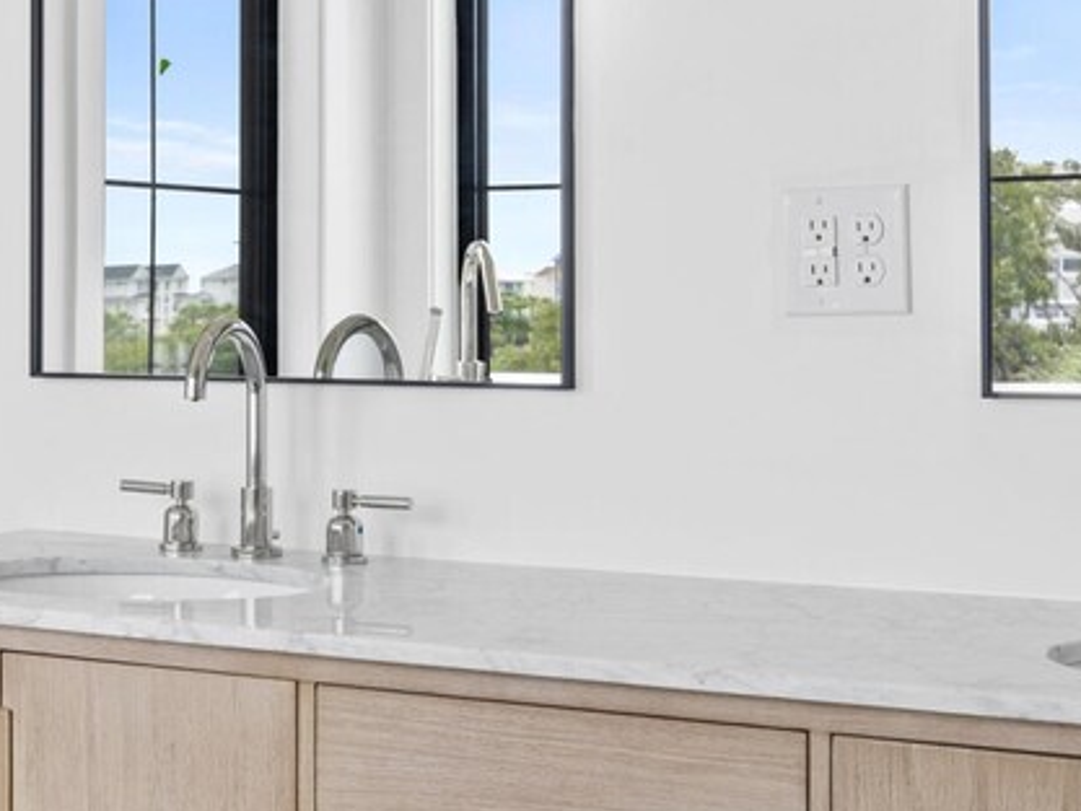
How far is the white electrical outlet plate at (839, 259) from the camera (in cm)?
198.0
